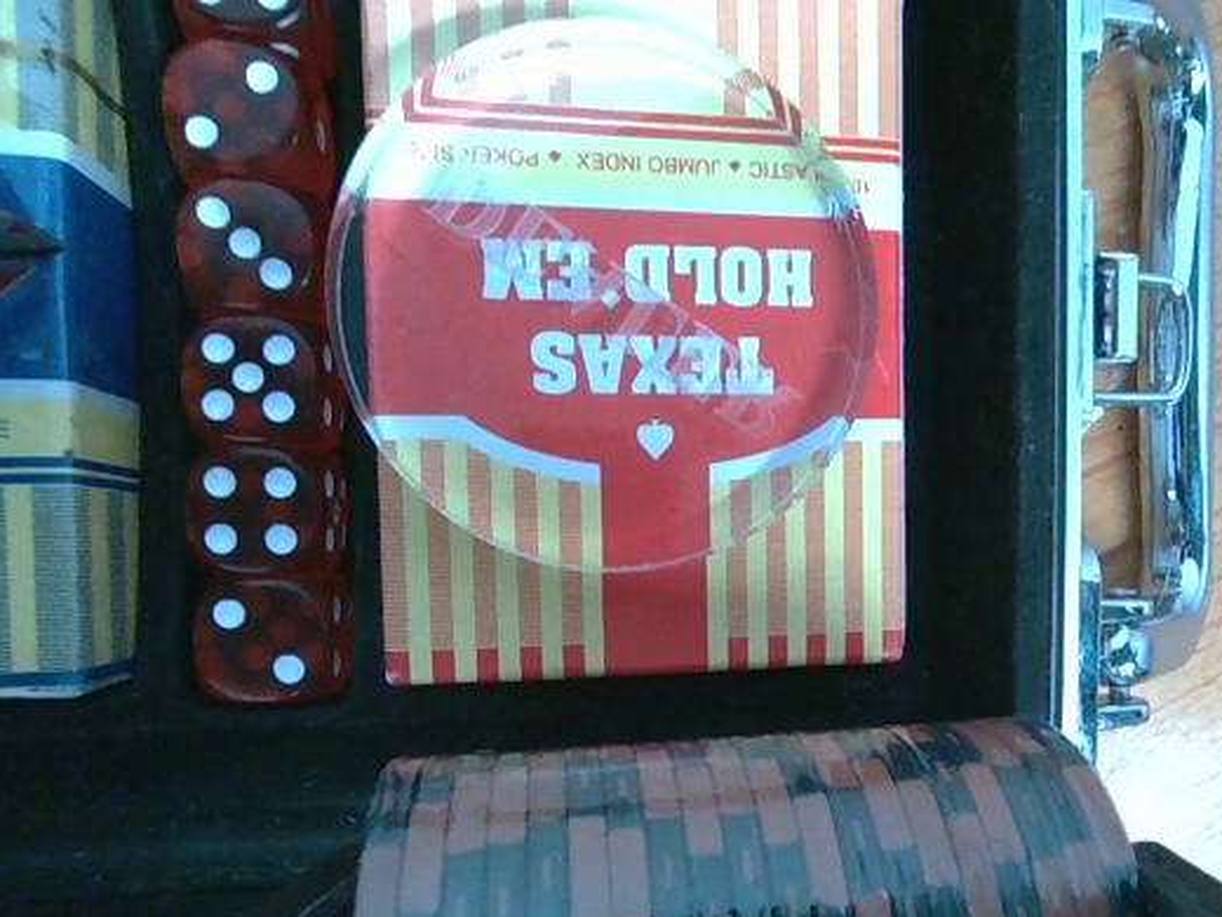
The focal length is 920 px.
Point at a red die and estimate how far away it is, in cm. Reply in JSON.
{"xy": [271, 640], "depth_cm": 11.2}
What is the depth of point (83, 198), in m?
0.102
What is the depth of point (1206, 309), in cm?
14.6
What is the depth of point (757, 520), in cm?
11.3
